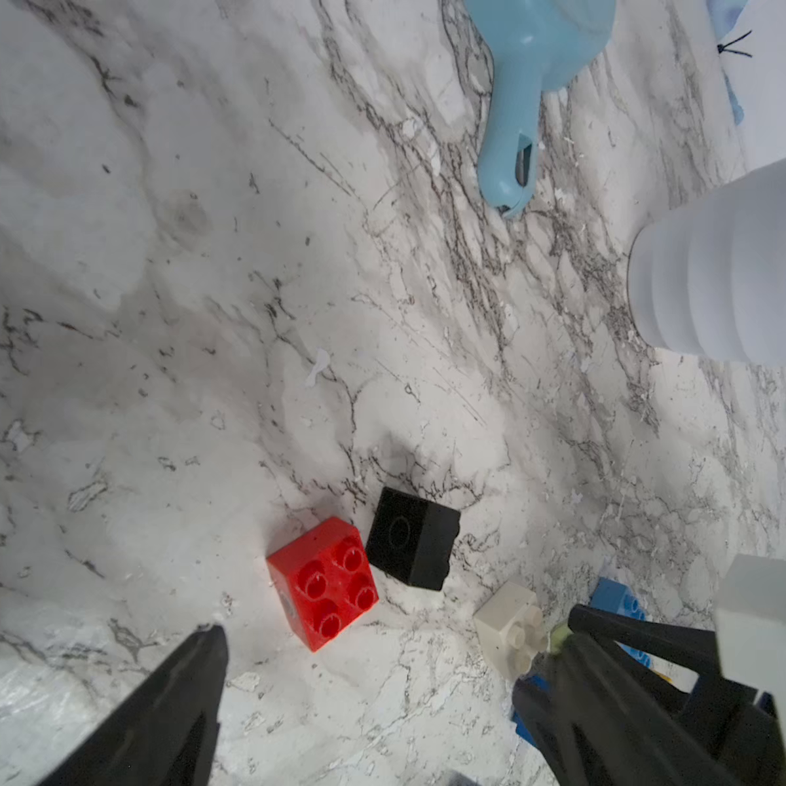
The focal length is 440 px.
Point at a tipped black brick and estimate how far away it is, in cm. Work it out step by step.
Pixel: (413, 536)
Edge pixels: (370, 528), (451, 552)
Span in pixels = √((451 − 370)² + (552 − 528)²) = 84 px
Physical span ≈ 3.7 cm
Depth = focal length × physical span / span in pixels = 440 × 3.7 / 84 = 19.4 cm
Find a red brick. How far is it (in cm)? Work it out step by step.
Pixel: (327, 582)
Edge pixels: (283, 608), (366, 557)
Span in pixels = √((366 − 283)² + (608 − 557)²) = 97 px
Physical span ≈ 3.4 cm
Depth = focal length × physical span / span in pixels = 440 × 3.4 / 97 = 15.4 cm
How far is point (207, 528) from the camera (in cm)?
15.7
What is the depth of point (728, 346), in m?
0.290
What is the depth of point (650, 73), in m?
0.338
